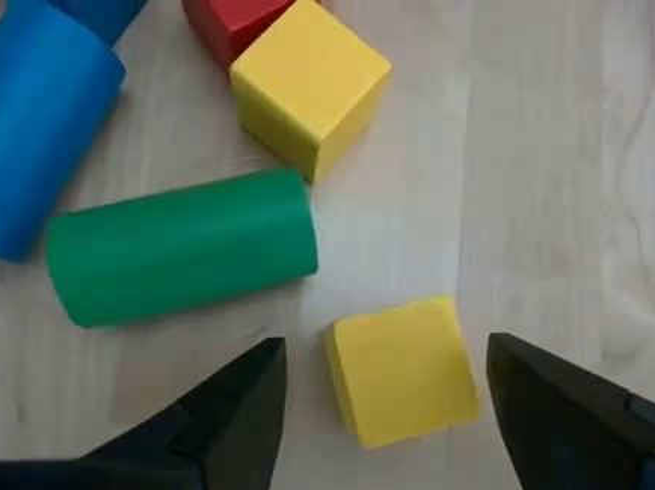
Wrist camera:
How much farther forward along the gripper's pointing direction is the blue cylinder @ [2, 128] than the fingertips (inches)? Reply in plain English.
0.9 in in the pointing direction.

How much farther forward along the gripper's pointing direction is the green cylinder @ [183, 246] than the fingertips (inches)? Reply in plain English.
0.5 in in the pointing direction.

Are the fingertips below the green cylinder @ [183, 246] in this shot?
Yes.

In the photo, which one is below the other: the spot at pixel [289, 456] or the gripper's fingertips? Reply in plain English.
The spot at pixel [289, 456] appears below the gripper's fingertips in the photo.

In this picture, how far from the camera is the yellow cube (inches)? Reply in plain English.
I'd say 4.4 in.

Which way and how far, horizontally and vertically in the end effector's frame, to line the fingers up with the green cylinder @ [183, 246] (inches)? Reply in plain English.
The gripper should go 1.8 in left and 0.9 in up.

